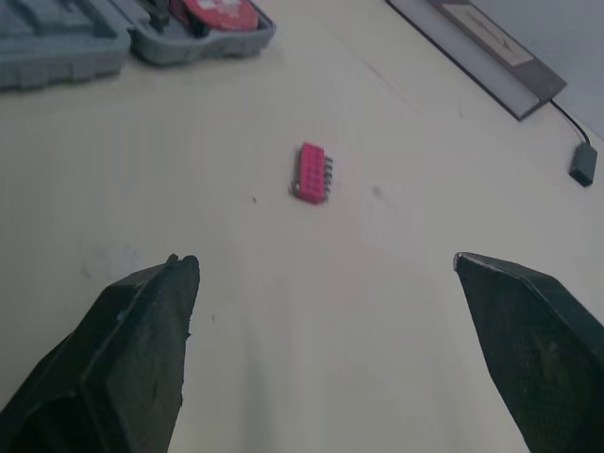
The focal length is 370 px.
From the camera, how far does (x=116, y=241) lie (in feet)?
0.580

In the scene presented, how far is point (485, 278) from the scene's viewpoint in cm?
8.5

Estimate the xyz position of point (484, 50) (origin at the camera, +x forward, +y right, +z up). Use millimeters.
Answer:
(525, 253, 238)

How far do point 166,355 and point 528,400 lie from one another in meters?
0.070

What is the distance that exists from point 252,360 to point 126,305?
116 millimetres

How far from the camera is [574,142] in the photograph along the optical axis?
0.570 m

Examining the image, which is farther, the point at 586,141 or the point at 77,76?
the point at 586,141

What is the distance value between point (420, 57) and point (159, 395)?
53.7 cm

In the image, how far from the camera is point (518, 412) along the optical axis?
74 millimetres

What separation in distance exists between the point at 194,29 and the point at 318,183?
154 mm

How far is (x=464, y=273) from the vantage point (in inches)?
3.77

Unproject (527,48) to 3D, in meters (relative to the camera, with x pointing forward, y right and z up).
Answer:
(0.659, 0.392, 0.302)

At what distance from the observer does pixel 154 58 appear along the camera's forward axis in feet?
0.806

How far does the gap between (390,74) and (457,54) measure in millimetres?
184

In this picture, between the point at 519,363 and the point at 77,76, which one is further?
the point at 77,76

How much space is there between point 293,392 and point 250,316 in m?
0.040

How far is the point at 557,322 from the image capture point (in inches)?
2.45

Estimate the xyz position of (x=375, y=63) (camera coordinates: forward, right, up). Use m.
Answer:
(0.428, 0.081, 0.179)

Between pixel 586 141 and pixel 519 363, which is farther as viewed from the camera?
pixel 586 141

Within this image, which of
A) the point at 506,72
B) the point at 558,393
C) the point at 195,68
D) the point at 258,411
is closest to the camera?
the point at 558,393

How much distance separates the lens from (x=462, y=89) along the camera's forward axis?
50.4cm

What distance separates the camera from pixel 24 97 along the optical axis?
20.0 cm

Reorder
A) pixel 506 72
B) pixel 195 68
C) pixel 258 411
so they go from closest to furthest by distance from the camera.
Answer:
pixel 258 411
pixel 195 68
pixel 506 72
